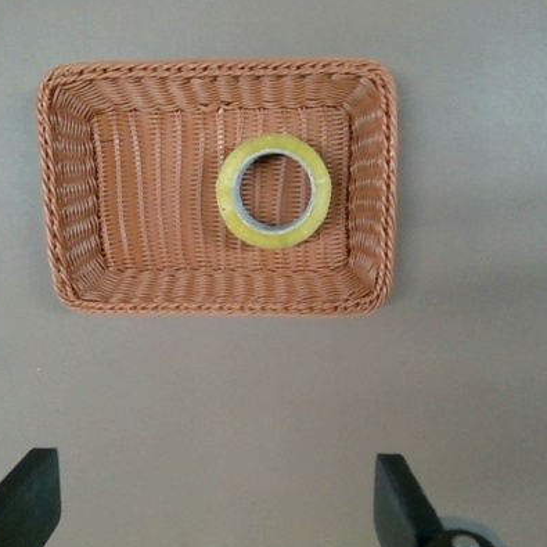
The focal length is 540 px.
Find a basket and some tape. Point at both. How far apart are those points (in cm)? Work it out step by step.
Basket: pixel (139, 136), depth ≈ 57.1 cm
Tape: pixel (265, 236), depth ≈ 53.5 cm
Difference in the image plane ≈ 17.2 cm
Depth difference = 57.1 − 53.5 = 3.6 cm
Straight-line distance = √(difference in the image plane² + depth difference²) = √(17.2² + 3.6²) = 17.6 cm
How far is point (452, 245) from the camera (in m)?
0.580
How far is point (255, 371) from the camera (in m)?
0.617
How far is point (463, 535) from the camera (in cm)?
10.9
